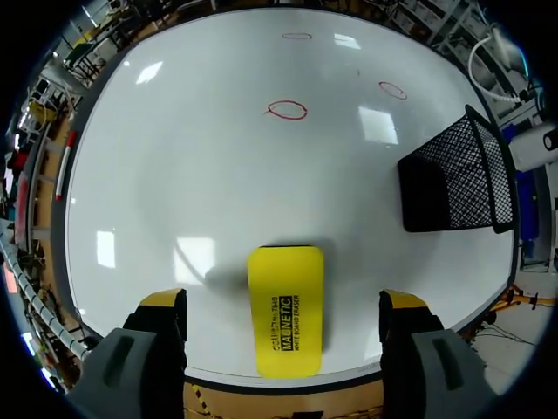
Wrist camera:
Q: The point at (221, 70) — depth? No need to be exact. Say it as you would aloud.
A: one hundred fifty-nine millimetres
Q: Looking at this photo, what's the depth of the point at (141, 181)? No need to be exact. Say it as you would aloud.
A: one hundred forty-two millimetres
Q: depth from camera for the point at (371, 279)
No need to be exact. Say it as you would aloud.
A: one hundred thirty-eight millimetres
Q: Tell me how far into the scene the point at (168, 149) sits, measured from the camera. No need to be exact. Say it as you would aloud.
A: one hundred forty-six millimetres
